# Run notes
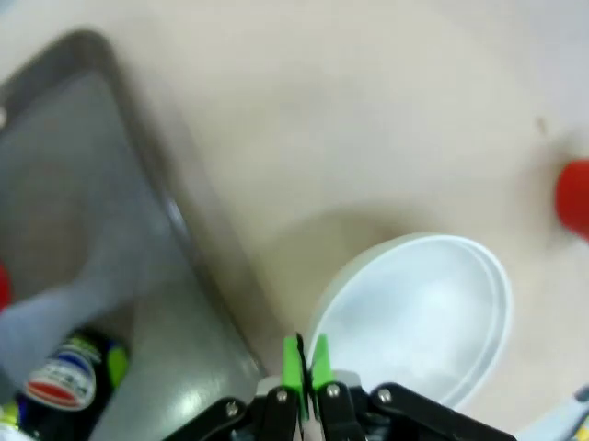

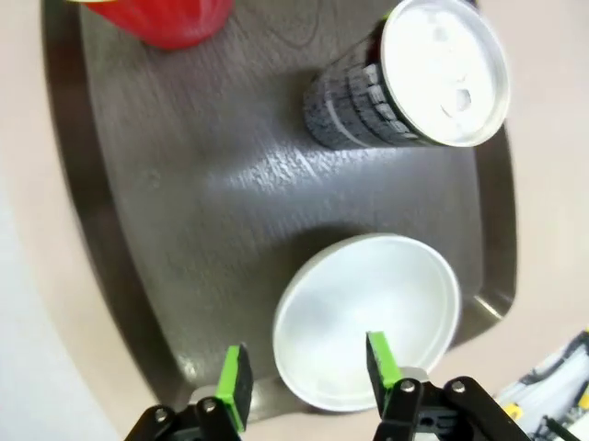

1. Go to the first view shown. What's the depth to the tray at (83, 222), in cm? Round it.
Approximately 17 centimetres
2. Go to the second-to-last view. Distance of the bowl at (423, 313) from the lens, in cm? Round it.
Approximately 17 centimetres
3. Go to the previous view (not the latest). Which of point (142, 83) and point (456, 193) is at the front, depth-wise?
Point (142, 83)
